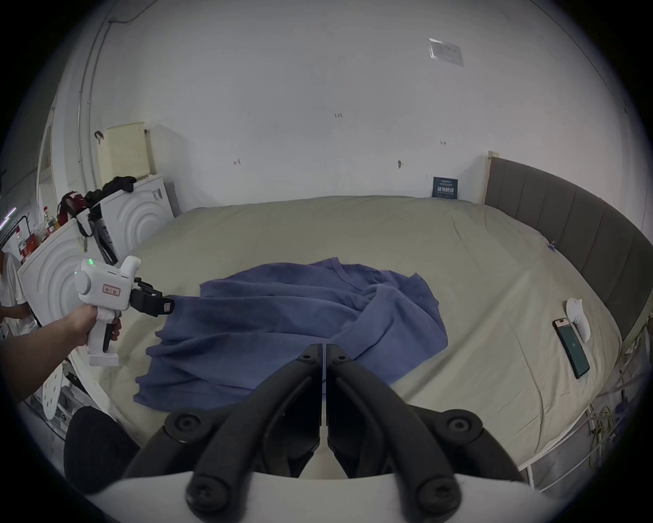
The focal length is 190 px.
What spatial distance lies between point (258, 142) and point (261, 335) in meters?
1.10

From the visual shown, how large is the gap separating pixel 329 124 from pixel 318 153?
0.18 metres

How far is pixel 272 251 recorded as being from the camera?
0.54m

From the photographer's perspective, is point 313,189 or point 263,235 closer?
point 263,235

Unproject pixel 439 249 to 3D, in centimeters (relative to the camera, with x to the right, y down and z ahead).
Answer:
(32.0, -3.6, 48.9)

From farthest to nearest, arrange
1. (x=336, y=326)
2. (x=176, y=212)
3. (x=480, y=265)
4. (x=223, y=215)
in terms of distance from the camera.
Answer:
1. (x=176, y=212)
2. (x=223, y=215)
3. (x=480, y=265)
4. (x=336, y=326)

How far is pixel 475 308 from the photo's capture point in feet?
1.00

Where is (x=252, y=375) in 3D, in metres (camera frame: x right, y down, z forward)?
(-0.103, 0.156, 0.224)

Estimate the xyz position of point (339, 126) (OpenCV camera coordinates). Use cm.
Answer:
(7.0, -73.2, 88.0)

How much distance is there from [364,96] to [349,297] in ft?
3.44

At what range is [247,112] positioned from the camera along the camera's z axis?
2.788ft

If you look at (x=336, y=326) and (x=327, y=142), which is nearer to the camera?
(x=336, y=326)

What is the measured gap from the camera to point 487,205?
0.83 meters

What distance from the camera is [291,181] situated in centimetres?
107.0

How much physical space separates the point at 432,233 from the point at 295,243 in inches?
17.46

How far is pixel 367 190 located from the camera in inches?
41.79

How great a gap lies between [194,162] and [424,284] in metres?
1.50

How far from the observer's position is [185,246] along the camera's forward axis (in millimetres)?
630

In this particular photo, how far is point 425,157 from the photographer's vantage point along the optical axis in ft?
3.00

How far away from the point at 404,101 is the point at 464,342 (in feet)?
3.75

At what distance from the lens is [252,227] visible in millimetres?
707

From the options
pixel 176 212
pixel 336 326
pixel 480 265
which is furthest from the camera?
pixel 176 212

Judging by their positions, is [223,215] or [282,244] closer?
[282,244]
